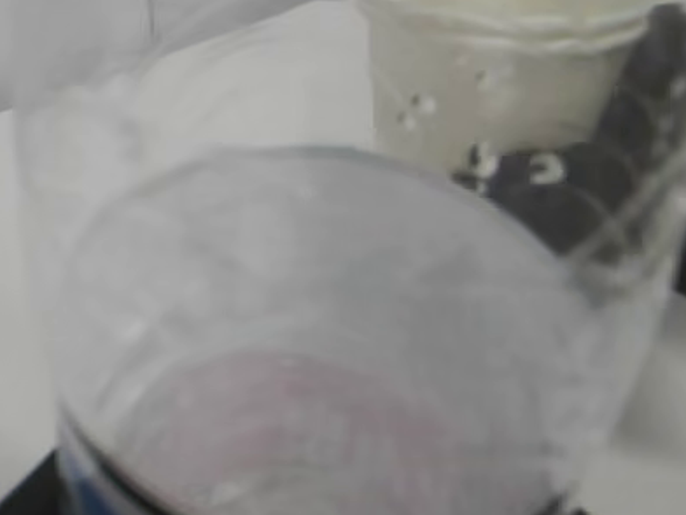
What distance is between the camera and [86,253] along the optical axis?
316 millimetres

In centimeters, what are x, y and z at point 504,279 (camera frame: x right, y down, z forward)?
(6.1, 0.8, 33.2)

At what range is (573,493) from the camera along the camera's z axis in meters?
0.237

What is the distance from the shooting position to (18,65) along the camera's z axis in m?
0.435

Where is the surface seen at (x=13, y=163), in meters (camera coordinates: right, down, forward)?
(-0.148, -0.042, 0.378)

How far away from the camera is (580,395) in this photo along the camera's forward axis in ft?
0.920

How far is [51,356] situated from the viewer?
10.53 inches

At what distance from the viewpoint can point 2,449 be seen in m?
0.231

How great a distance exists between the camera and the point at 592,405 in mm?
276

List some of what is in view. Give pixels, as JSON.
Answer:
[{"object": "cup", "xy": [506, 35]}, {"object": "bottle", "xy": [329, 388]}]

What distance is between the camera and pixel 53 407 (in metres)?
0.248
